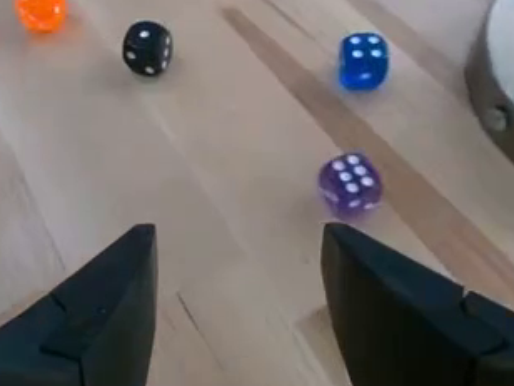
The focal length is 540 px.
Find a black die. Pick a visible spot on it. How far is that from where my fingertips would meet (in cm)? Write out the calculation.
Where the fingertips would meet: pixel (250, 243), depth: about 10.9 cm
Black die: pixel (146, 49), depth: about 18.9 cm
Forward = object depth - fingertip depth = 18.9 - 10.9 = 8.0 cm
Right of the fingertips: about -2.8 cm
Down from the fingertips: about -5.4 cm
Distance = sqrt(forward^2 + right^2 + down^2) = sqrt(8.0^2 + (-2.8)^2 + (-5.4)^2) = 10.0 cm
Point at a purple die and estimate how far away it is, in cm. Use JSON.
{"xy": [349, 184], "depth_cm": 15.2}
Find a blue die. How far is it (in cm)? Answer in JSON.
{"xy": [362, 60], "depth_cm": 17.8}
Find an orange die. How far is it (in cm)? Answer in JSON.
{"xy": [40, 7], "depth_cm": 20.7}
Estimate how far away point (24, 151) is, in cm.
18.5
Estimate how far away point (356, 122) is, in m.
0.18
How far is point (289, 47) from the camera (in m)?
0.20
